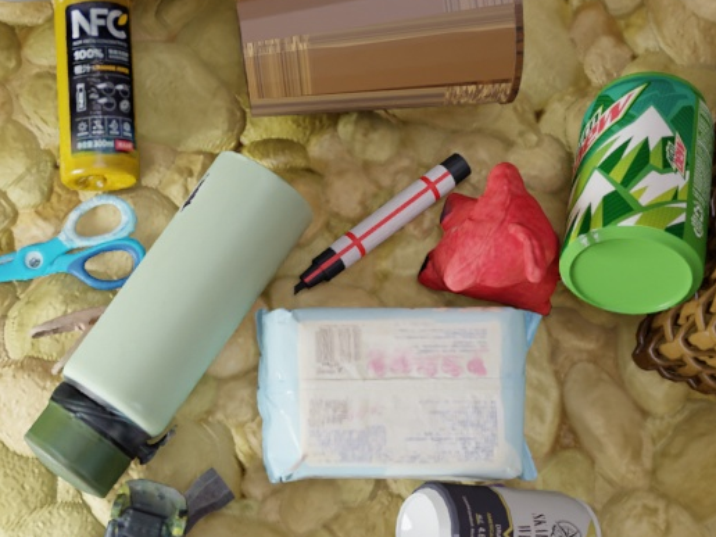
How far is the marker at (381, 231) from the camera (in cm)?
85.4
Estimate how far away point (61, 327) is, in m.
0.830
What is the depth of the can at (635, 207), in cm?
80.5
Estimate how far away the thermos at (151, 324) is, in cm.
81.5
